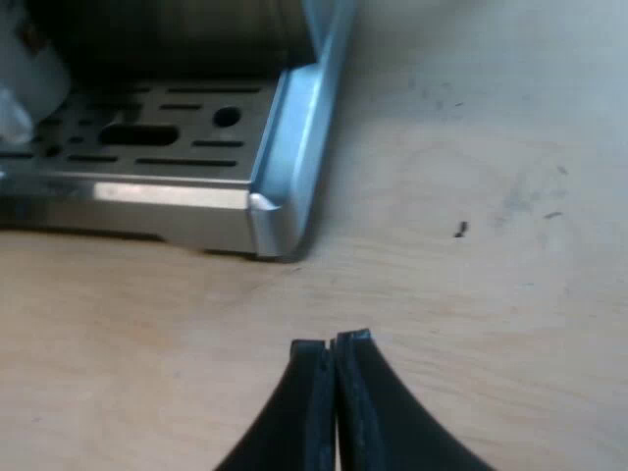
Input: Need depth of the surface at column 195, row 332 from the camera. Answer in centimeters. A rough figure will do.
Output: It's 36 cm away.
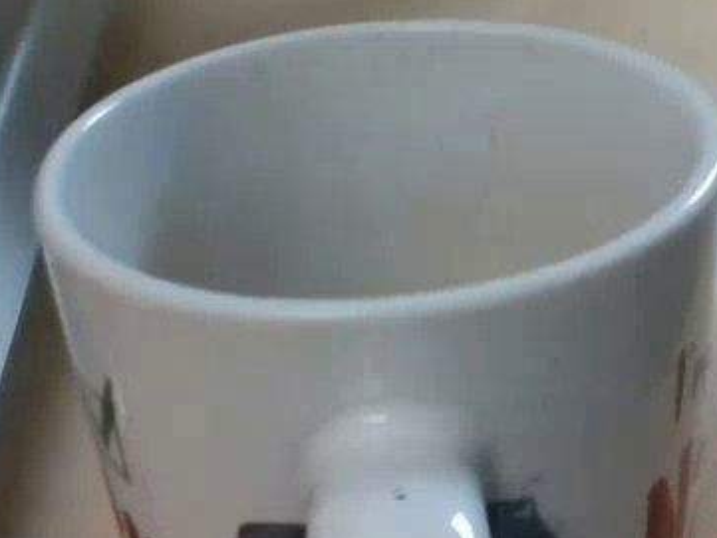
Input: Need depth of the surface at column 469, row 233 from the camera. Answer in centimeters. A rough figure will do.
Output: It's 18 cm away.
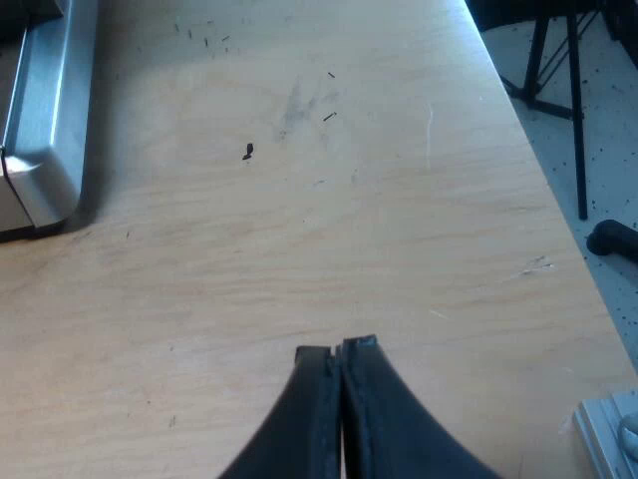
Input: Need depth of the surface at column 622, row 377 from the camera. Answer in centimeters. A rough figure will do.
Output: It's 28 cm away.
